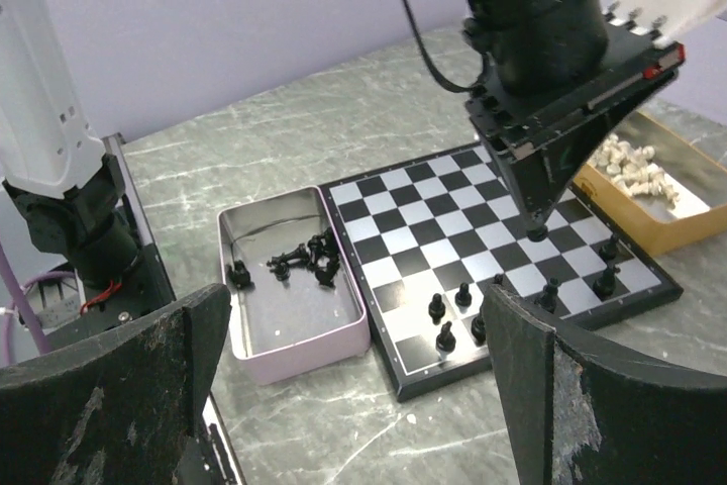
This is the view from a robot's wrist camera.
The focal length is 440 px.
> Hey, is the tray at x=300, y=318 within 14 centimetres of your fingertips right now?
No.
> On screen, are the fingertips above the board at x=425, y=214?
No.
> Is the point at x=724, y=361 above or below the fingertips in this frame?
Below.
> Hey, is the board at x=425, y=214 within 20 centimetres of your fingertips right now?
No.
